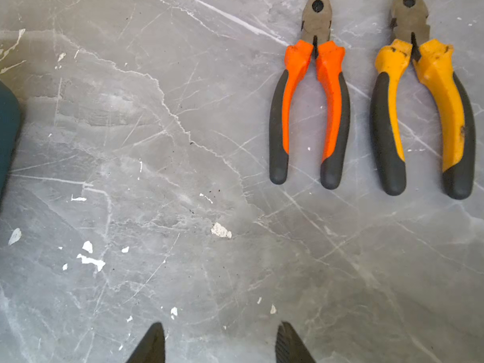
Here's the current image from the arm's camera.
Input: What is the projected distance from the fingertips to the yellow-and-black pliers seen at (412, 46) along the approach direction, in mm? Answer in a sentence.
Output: To be level with the yellow-and-black pliers seen at (412, 46), the gripper must still advance 153 mm.
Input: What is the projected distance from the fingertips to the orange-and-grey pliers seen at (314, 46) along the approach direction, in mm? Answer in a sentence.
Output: To be level with the orange-and-grey pliers seen at (314, 46), the gripper must still advance 181 mm.
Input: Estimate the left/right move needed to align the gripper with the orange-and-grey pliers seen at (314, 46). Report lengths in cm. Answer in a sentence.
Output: The lateral offset of the orange-and-grey pliers seen at (314, 46) from the gripper fingertips is 8 cm right.
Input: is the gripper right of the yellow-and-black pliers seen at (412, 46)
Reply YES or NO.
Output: NO
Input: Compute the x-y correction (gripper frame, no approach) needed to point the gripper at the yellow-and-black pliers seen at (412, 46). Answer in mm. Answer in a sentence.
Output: The sideways and vertical offset from the gripper's axis to the yellow-and-black pliers seen at (412, 46) is 140 mm right and 85 mm up.
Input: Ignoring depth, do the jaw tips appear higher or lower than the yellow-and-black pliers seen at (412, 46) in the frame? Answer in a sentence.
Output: In the frame, the jaw tips appear lower than the yellow-and-black pliers seen at (412, 46).
